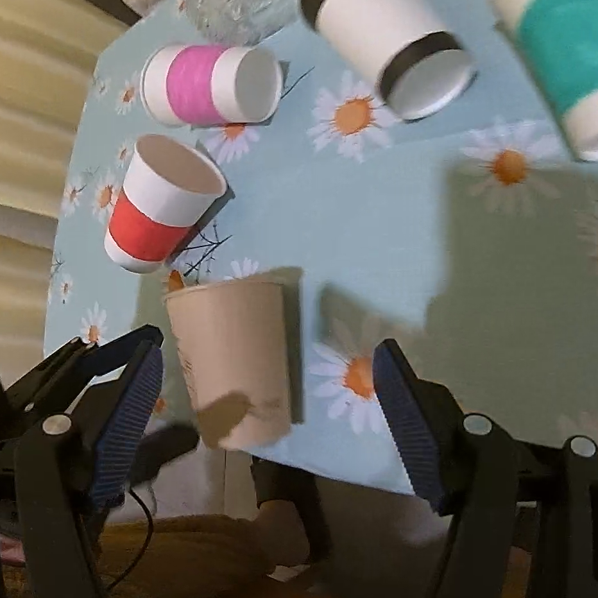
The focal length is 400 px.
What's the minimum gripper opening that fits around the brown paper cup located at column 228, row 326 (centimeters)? The estimated width of the brown paper cup located at column 228, row 326 is 5.7 cm.
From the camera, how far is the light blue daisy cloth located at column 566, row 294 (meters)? The light blue daisy cloth located at column 566, row 294 is at a depth of 0.142 m.
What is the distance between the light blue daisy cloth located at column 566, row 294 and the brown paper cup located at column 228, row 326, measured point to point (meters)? Measured point to point, the light blue daisy cloth located at column 566, row 294 and the brown paper cup located at column 228, row 326 are 0.167 m apart.
